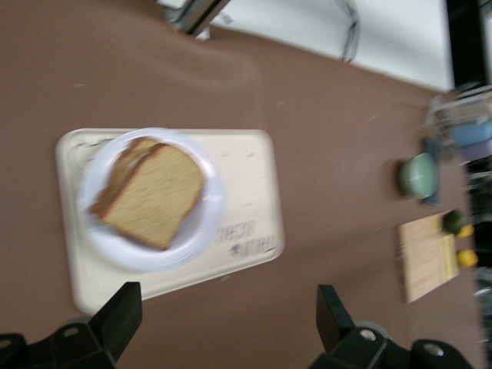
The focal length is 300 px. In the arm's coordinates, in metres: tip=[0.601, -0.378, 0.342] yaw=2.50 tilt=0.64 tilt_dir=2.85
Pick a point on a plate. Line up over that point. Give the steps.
Plate: at (195, 234)
Spot straight below the gripper: (114, 255)
Gap right in the image ≈ 0.127 m
Gap up in the image ≈ 0.025 m
Image right, in the arm's axes = (cos(yaw), sin(yaw)) = (cos(2.50), sin(2.50)) = (-0.801, 0.598)
Image up, in the arm's axes = (-sin(yaw), cos(yaw)) = (-0.598, -0.801)
Move = gap right * image right + gap up * image up = 0.127 * (-0.801, 0.598) + 0.025 * (-0.598, -0.801) = (-0.117, 0.056) m
Target = tip + move = (0.601, -0.378) + (-0.117, 0.056) = (0.484, -0.322) m
Distance to move = sqrt((-0.117)^2 + 0.056^2) = 0.130 m
Already lined up (within 0.02 m)? 0.130 >= 0.02, so no
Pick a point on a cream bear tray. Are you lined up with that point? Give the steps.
Cream bear tray: at (248, 240)
Spot straight below the gripper: (114, 255)
Gap right in the image ≈ 0.253 m
Gap up in the image ≈ 0.009 m
Image right, in the arm's axes = (cos(yaw), sin(yaw)) = (cos(2.50), sin(2.50)) = (-0.801, 0.598)
Image up, in the arm's axes = (-sin(yaw), cos(yaw)) = (-0.598, -0.801)
Move = gap right * image right + gap up * image up = 0.253 * (-0.801, 0.598) + 0.009 * (-0.598, -0.801) = (-0.208, 0.144) m
Target = tip + move = (0.601, -0.378) + (-0.208, 0.144) = (0.393, -0.234) m
Distance to move = sqrt((-0.208)^2 + 0.144^2) = 0.253 m
Lined up (within 0.02 m)? 0.253 >= 0.02, so no
